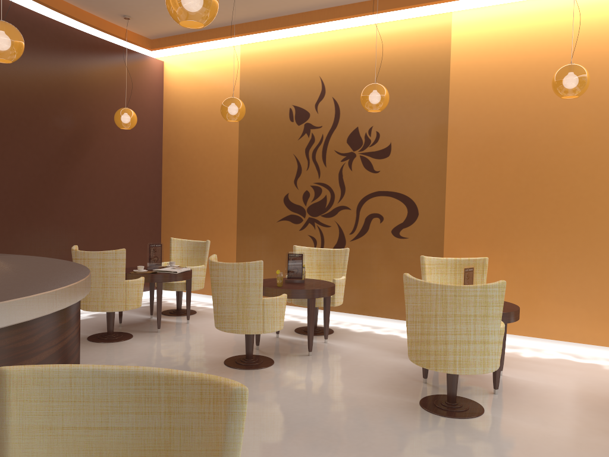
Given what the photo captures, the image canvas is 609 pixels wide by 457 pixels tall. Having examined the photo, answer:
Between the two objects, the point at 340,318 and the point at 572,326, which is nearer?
the point at 572,326

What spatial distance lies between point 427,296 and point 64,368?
2.68m

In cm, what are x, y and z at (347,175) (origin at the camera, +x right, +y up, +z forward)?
(57, 70, 700)

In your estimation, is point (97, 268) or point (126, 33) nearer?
point (97, 268)

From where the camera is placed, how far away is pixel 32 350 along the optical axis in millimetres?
2239

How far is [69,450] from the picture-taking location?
1548 millimetres

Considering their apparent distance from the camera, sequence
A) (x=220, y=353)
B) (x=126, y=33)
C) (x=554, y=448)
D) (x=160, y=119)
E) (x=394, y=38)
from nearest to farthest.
(x=554, y=448), (x=220, y=353), (x=394, y=38), (x=126, y=33), (x=160, y=119)

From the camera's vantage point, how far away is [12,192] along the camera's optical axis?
6228mm

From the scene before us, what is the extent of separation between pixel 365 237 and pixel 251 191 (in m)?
1.91

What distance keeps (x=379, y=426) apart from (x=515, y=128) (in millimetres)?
3918

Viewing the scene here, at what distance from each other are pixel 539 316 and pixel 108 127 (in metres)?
6.21

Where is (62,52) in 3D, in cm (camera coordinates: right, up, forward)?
(-314, 229, 685)

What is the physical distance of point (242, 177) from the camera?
7.83 meters

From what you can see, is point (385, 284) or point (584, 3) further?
point (385, 284)

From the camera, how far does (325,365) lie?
5.02m

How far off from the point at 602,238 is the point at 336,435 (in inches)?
151

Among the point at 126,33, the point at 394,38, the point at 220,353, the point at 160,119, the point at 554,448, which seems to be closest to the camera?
the point at 554,448

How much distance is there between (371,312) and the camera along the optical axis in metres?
6.88

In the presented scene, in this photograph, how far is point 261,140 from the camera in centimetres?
765

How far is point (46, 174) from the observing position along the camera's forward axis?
21.9ft

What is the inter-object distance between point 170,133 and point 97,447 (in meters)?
7.42

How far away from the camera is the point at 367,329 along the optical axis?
21.6 feet

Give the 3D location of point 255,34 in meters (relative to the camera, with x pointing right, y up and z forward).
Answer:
(-0.68, 2.69, 7.31)
